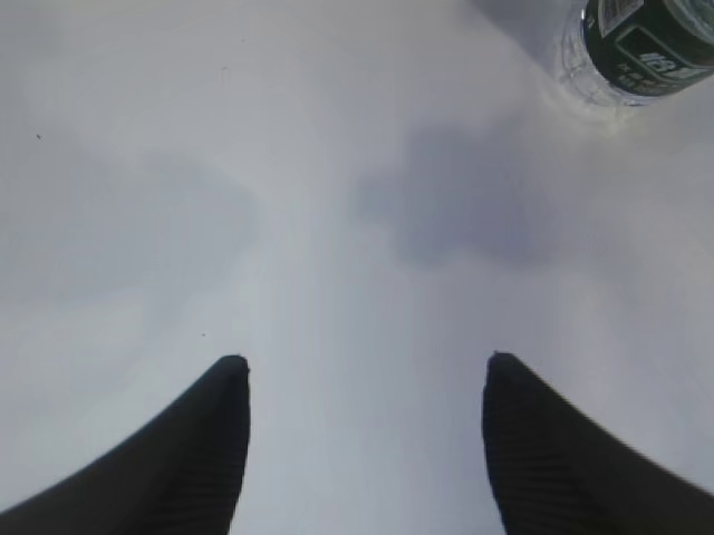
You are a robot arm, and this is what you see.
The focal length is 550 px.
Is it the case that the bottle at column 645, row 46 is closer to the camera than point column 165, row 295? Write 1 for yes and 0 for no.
1

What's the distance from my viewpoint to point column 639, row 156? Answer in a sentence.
Point column 639, row 156 lies at roughly 26.7 cm from the camera.

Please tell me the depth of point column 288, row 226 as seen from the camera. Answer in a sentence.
The estimated depth of point column 288, row 226 from the camera is 25.9 cm.

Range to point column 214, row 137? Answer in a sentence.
The camera is separated from point column 214, row 137 by 25.7 cm.

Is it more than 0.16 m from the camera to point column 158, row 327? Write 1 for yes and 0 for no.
1

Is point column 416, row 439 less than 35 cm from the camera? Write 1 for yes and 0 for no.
1

